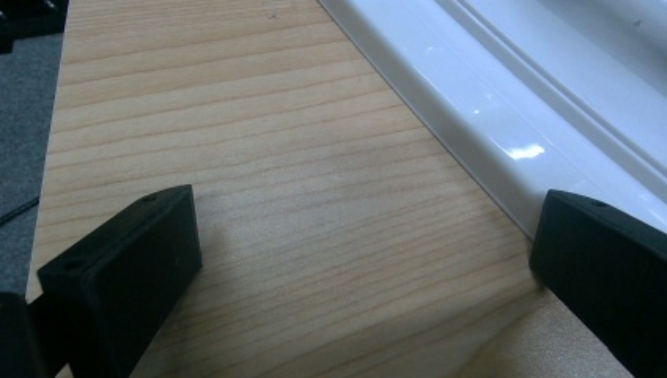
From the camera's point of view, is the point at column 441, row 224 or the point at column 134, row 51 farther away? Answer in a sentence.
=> It would be the point at column 134, row 51.
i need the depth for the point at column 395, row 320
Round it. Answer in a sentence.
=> It's 9 cm away.
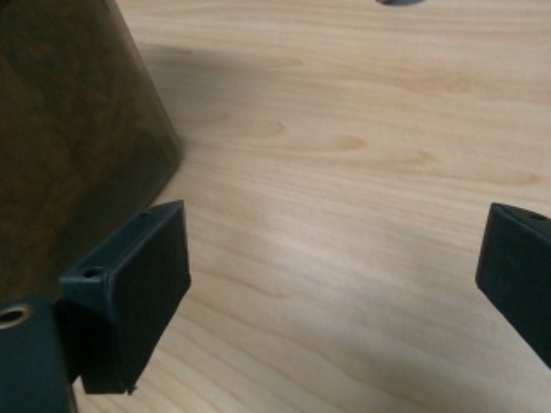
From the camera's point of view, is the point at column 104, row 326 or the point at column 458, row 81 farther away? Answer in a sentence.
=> It would be the point at column 458, row 81.
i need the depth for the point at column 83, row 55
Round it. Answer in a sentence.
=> It's 15 cm away.
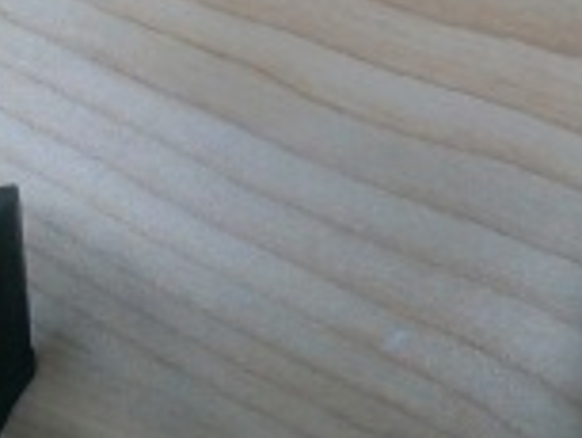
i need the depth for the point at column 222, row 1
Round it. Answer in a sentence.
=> It's 13 cm away.
